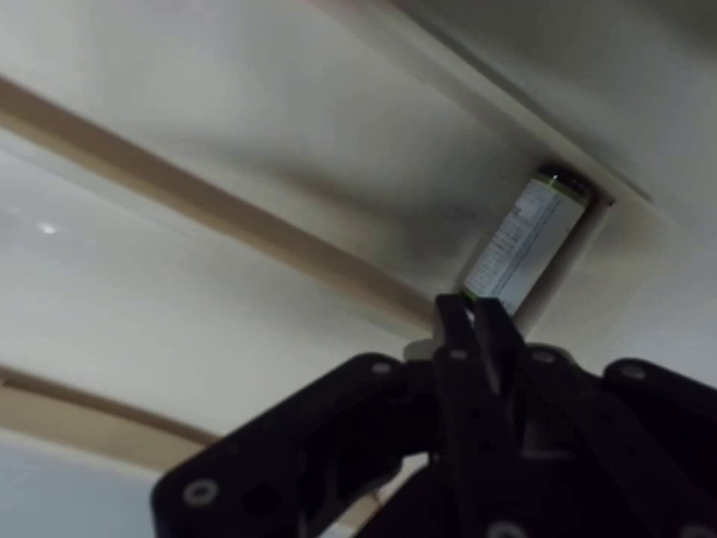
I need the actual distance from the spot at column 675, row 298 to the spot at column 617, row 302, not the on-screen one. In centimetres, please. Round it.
Roughly 4 cm.
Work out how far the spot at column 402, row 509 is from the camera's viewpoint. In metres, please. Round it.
Roughly 0.08 m.
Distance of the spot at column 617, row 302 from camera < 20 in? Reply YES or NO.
YES.
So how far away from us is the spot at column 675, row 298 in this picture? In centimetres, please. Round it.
Roughly 28 cm.
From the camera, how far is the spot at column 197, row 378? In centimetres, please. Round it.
Roughly 22 cm.
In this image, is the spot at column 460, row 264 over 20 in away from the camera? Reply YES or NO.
NO.
